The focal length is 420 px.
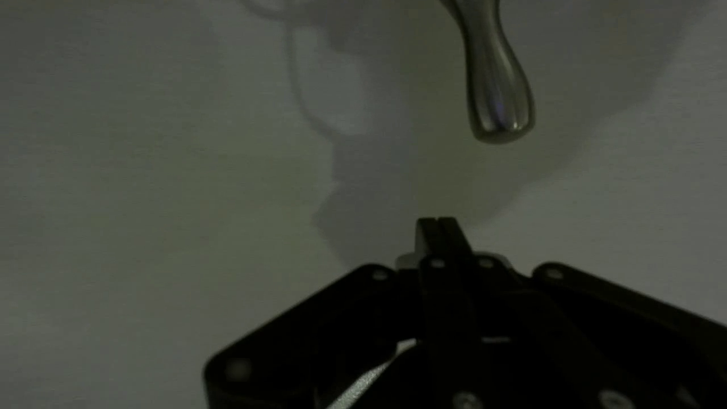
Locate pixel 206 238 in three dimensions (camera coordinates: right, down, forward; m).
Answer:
(-0.113, 0.023, 0.296)

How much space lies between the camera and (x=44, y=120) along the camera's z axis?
0.288 meters

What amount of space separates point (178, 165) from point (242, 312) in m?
0.116

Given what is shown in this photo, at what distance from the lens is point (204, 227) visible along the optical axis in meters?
0.296

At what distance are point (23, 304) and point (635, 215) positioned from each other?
17.42 inches

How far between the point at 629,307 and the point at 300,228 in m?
0.219

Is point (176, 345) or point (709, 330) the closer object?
point (709, 330)

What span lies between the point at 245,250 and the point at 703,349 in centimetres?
25.9

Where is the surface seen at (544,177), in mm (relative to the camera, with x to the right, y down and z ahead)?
(123, -19, 285)

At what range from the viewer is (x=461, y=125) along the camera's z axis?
0.281m

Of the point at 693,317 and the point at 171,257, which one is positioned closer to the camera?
the point at 693,317

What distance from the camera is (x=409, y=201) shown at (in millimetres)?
290

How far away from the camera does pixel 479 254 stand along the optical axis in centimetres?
13.5

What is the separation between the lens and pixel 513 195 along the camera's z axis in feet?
0.945

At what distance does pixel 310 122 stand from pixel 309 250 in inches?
3.50

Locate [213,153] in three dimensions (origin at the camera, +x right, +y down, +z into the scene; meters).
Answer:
(-0.105, -0.036, 0.289)

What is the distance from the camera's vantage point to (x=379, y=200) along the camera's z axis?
290 millimetres

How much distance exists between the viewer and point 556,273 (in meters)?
0.121

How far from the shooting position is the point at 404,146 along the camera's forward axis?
0.288 meters

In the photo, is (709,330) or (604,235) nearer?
(709,330)

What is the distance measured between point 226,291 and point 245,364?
0.770 feet
